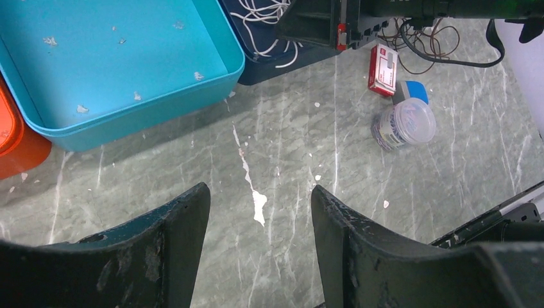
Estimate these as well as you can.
### fingers to the orange tray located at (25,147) how far
The orange tray is 19.3 cm away.

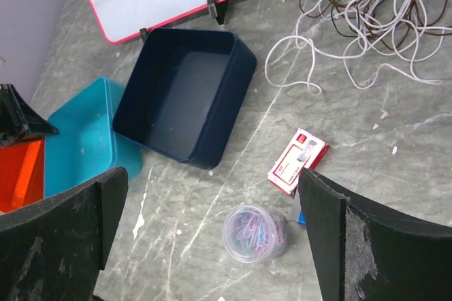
### fingers to the red-and-white box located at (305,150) how far
The red-and-white box is 21.1 cm away.

